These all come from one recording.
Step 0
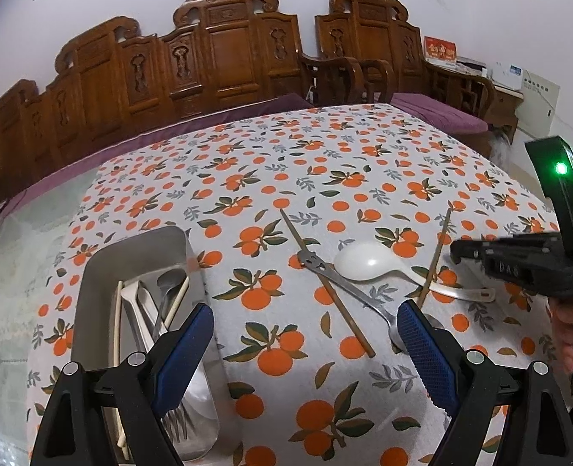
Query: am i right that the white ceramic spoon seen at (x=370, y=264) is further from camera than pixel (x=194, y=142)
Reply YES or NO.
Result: NO
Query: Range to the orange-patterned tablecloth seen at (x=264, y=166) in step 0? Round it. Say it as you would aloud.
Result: forty-two centimetres
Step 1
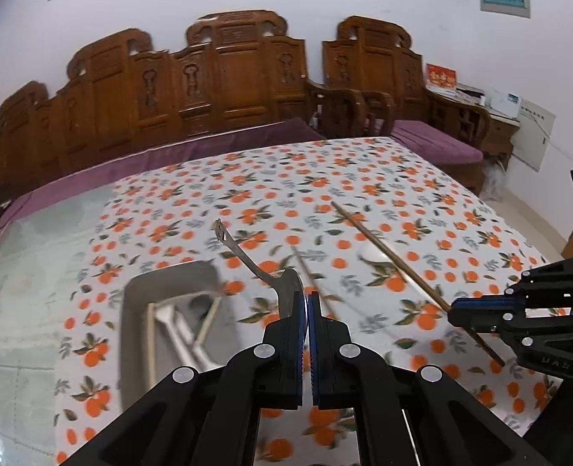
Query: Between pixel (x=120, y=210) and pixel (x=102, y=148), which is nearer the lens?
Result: pixel (x=120, y=210)
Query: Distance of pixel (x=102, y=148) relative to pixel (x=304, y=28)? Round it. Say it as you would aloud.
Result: one hundred twenty-four centimetres
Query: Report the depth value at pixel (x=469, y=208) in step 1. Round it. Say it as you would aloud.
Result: forty-six centimetres
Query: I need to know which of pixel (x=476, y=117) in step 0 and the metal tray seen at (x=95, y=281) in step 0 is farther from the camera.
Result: pixel (x=476, y=117) in step 0
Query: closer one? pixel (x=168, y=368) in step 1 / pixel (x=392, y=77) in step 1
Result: pixel (x=168, y=368) in step 1
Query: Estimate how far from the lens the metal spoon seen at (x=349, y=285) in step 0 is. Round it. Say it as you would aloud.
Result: twenty-four centimetres
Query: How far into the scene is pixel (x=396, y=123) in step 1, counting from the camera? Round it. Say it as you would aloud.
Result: one hundred twenty-six centimetres
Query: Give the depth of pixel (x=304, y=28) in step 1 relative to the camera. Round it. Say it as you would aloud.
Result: one hundred nine centimetres
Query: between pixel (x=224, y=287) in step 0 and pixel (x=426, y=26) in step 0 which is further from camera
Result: pixel (x=426, y=26) in step 0
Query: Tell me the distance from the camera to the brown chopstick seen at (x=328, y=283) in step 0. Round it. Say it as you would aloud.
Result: twenty-four centimetres
